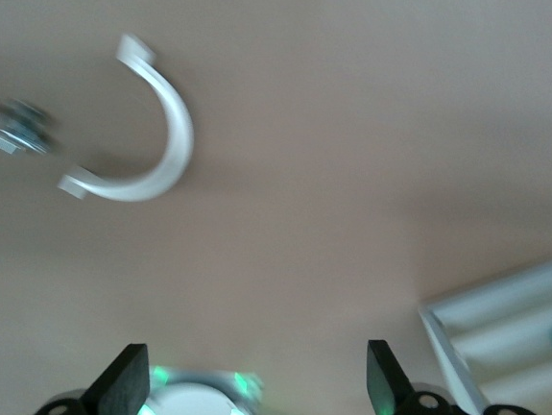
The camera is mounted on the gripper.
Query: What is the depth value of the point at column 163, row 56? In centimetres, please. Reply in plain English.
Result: Along the camera's viewing axis, the point at column 163, row 56 is 38.7 centimetres out.
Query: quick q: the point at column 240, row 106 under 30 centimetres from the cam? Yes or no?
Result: No
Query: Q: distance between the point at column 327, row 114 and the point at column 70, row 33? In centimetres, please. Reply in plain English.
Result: The point at column 70, row 33 lies at a distance from the point at column 327, row 114 of about 27.7 centimetres.
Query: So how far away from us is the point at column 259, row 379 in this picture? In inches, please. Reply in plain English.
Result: In this image, the depth of the point at column 259, row 379 is roughly 24.8 inches.
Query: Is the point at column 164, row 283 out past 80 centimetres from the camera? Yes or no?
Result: No
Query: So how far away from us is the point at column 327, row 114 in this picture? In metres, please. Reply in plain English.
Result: Along the camera's viewing axis, the point at column 327, row 114 is 0.420 metres out.
